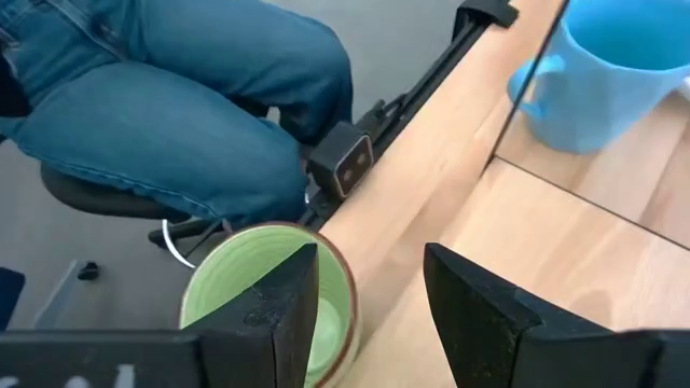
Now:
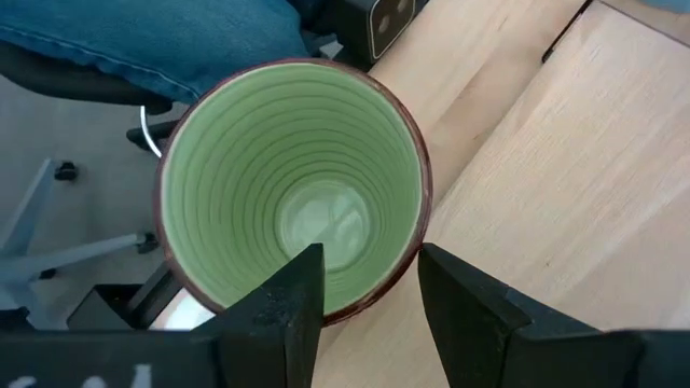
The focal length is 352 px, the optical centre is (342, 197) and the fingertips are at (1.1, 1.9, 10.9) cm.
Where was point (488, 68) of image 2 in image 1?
[433, 200]
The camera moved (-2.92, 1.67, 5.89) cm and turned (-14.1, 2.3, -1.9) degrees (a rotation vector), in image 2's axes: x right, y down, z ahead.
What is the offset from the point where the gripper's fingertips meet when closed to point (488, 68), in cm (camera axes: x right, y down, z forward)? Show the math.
Match in image 1: (433, 200)
Lens distortion: small
With the camera's turn undone = (433, 200) rotated by (14.1, -2.3, 1.9) degrees = (422, 115)
Parallax in x = 422 - 488 = -66 px
Pixels from centre = 422 - 342 = 80 px
Depth = (focal length * move right - pixels from centre * move ahead) / parallax = (352 * (-2.92) - 80 * 5.89) / (-66) = (-1027.84 - 471.2) / (-66) = -1499.04 / (-66) = 22.7 cm
Right of the camera: about 9.6 cm
Down from the camera: about -8.4 cm
From the fingertips = (right, down, depth) - fingertips = (9.6, -8.4, 22.7) - (1.1, 1.9, 10.9) = (8.5, -10.3, 11.8) cm
Would the fingertips close on that exact spot? no
